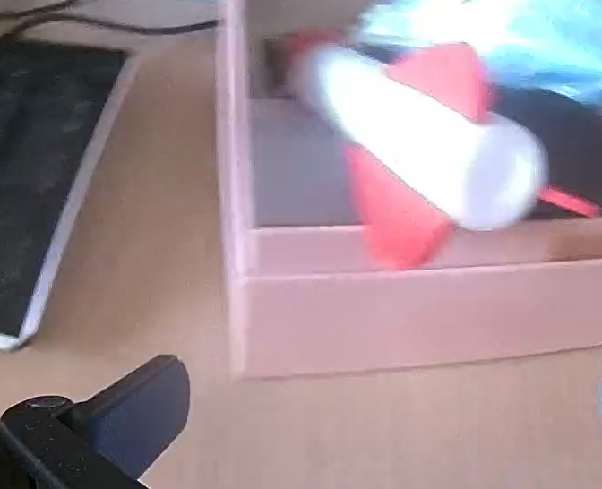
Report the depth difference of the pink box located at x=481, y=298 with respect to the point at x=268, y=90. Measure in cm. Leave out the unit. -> -8.9
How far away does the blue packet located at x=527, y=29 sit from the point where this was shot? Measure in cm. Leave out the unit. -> 22.4
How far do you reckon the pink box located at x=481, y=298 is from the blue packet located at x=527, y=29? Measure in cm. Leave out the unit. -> 10.2
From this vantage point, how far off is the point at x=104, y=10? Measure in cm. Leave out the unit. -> 36.1
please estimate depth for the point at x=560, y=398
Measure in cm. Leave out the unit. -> 21.9
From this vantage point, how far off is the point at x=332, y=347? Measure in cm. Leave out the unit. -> 20.9
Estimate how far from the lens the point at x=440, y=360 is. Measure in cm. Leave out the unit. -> 22.0
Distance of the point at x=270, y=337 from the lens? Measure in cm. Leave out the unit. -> 20.3
